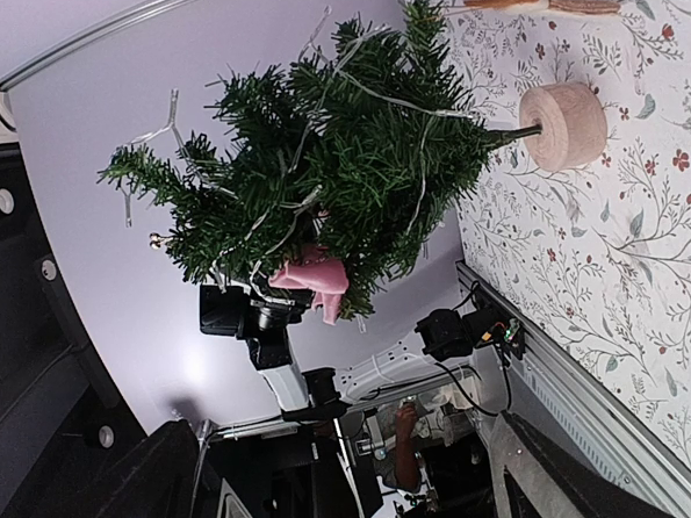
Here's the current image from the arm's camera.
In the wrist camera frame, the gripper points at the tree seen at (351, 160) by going up.
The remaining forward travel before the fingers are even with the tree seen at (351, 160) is 0.155 m.
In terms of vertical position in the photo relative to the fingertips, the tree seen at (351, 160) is further up.
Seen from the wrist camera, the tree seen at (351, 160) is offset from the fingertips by 0.008 m right.
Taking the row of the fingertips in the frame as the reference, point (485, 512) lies below it.
